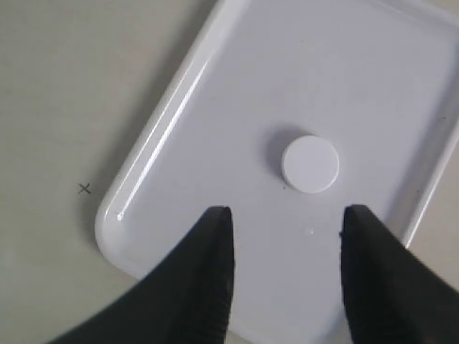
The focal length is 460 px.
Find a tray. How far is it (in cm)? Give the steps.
Position in the image: (309, 46)
Endpoints: (173, 79), (420, 216)
Size in the image = sqrt((420 - 173)**2 + (216 - 79)**2) = 282 px
Physical size ~ 19.7 cm
Depth = focal length * physical size / size in the image = 460 * 19.7 / 282 = 32.1 cm
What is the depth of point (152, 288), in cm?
7.9
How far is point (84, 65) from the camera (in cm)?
34.4
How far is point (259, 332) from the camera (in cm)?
31.0
